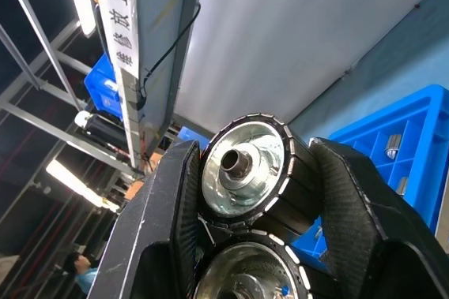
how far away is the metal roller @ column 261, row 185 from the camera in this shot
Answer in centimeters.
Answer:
8.1 centimeters
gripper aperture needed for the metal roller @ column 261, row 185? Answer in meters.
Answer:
0.035 meters
